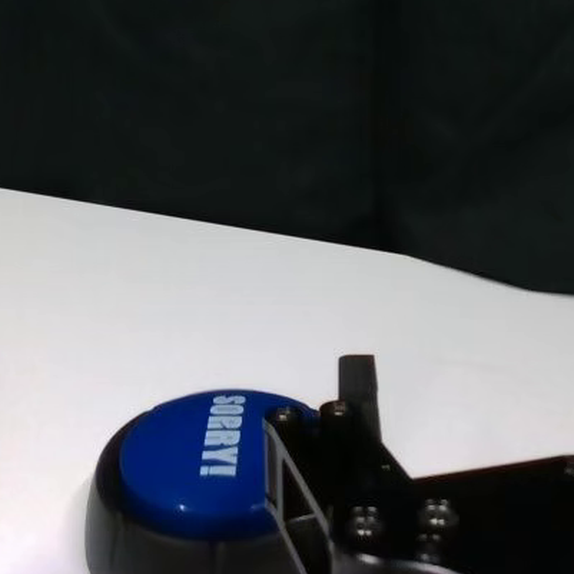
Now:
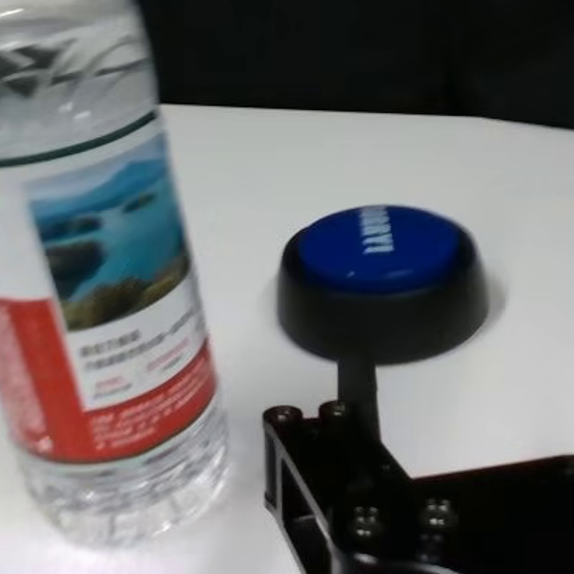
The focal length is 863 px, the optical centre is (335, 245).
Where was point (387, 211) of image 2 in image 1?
[243, 406]
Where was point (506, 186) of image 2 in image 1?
[418, 358]
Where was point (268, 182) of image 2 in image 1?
[142, 320]
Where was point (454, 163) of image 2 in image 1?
[364, 318]
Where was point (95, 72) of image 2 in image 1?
out of view
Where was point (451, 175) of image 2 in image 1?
[358, 334]
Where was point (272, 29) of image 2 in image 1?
[185, 132]
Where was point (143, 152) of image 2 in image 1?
out of view
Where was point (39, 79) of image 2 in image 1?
out of view
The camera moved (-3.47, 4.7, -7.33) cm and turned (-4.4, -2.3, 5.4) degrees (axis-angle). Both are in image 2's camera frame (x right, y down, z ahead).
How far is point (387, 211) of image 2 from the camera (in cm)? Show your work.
Match in image 1: (243, 406)
Lens distortion: small
Without the rotation = (243, 406) rotated by (4.4, 2.3, -5.4) degrees = (291, 344)
Parallax in y = 344 − 211 = 133 px
Pixels from centre = 344 − 245 = 99 px
Depth = (focal length × move down − pixels from centre × move ahead) ÷ parallax = (863 × 4.7 − 99 × (-7.33)) ÷ 133 = (4056.1 − (-725.67)) ÷ 133 = 4781.77 ÷ 133 = 36.0 cm
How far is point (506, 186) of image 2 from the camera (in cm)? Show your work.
Match in image 1: (418, 358)
Lens distortion: small
Without the rotation = (418, 358) rotated by (4.4, 2.3, -5.4) degrees = (460, 282)
Parallax in y = 282 − 186 = 96 px
Pixels from centre = 282 − 245 = 37 px
Depth = (focal length × move down − pixels from centre × move ahead) ÷ parallax = (863 × 4.7 − 37 × (-7.33)) ÷ 96 = (4056.1 − (-271.21)) ÷ 96 = 4327.31 ÷ 96 = 45.1 cm
